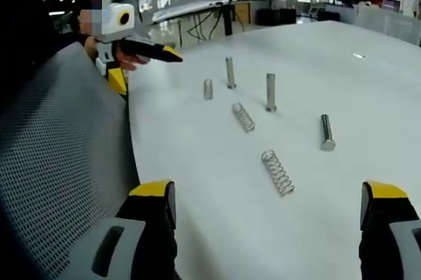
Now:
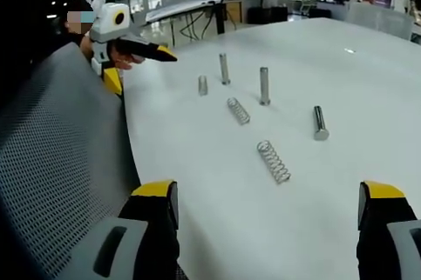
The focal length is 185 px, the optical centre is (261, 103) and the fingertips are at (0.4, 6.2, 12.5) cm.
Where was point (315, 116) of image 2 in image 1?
[322, 125]
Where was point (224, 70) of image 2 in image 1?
[230, 74]
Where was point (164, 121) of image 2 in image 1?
[168, 123]
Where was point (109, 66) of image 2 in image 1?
[114, 66]
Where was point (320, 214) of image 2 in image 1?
[323, 224]
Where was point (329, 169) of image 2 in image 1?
[334, 180]
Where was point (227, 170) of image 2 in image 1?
[229, 179]
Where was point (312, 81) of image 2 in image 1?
[320, 86]
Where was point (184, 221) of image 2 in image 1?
[183, 223]
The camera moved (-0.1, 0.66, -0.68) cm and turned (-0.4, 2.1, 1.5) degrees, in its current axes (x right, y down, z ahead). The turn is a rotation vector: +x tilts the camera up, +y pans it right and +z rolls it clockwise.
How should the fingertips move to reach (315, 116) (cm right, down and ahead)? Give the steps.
Same point in image 1: (322, 125)
Lens distortion: small
With the camera's turn undone = (322, 125) rotated by (0.4, -2.1, -1.5) degrees = (315, 122)
Parallax in y = 122 − 116 = 6 px, too small to triangulate
Estimated depth ≈ 25.5 cm
Right of the camera ≈ 7.6 cm
Down from the camera ≈ 1.8 cm
From the fingertips = (right, down, depth) − fingertips = (7.6, 1.8, 25.5) − (0.4, 6.2, 12.5) = (7.2, -4.4, 13.0) cm
Would closing now pinch that exact spot? no
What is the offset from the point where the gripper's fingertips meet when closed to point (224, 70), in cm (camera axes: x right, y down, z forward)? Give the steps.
Same point in image 1: (230, 74)
Lens distortion: small
With the camera's turn undone = (230, 74) rotated by (0.4, -2.1, -1.5) degrees = (222, 73)
Parallax in y = 73 − 70 = 3 px, too small to triangulate
Estimated depth ≈ 32.6 cm
Right of the camera ≈ -6.7 cm
Down from the camera ≈ -6.0 cm
From the fingertips = (right, down, depth) − fingertips = (-6.7, -6.0, 32.6) − (0.4, 6.2, 12.5) = (-7.1, -12.2, 20.1) cm
Would closing now pinch that exact spot? no
